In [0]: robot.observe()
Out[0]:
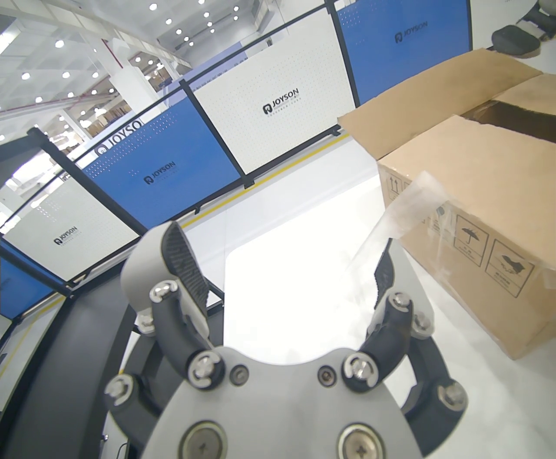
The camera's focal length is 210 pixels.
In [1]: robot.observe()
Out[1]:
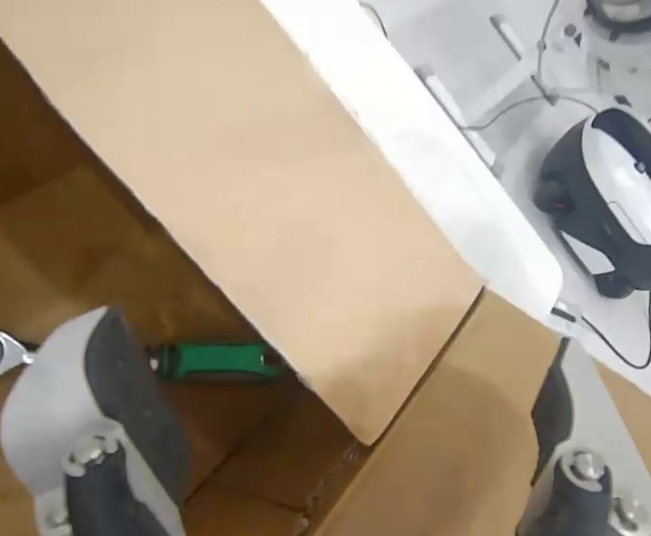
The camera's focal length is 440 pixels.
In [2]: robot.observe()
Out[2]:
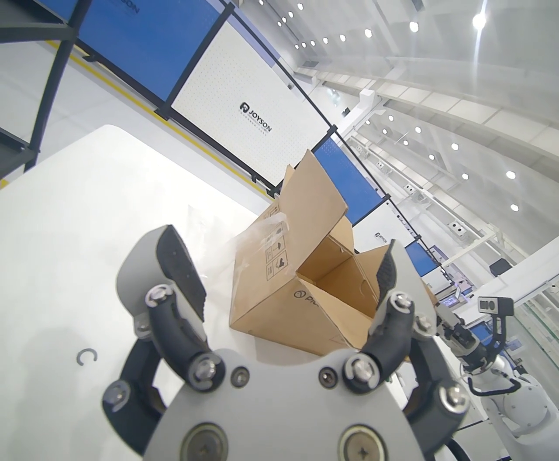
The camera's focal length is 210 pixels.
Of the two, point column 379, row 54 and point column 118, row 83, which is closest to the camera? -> Point column 118, row 83.
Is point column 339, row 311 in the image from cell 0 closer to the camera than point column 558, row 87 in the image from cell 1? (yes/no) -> Yes.
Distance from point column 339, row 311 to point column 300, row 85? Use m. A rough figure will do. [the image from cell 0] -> 2.2 metres.
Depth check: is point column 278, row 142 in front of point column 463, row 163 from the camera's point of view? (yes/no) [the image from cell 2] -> Yes.
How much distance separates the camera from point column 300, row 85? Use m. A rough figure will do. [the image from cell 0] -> 2.0 metres.
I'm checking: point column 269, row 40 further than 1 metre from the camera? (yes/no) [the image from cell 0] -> Yes.
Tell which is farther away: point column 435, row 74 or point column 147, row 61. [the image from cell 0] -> Point column 147, row 61.
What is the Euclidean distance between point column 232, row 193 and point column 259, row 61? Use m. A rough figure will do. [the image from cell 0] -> 1.3 metres.
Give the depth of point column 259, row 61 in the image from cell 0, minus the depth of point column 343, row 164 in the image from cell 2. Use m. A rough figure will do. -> -0.9 metres.
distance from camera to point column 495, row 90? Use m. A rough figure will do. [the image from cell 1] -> 1.5 metres.
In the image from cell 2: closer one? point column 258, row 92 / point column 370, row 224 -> Point column 258, row 92.
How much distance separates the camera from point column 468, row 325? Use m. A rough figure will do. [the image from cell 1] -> 0.2 metres.
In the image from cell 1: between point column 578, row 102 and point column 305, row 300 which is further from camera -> Point column 578, row 102.
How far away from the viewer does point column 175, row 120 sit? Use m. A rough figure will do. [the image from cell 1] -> 0.2 metres.
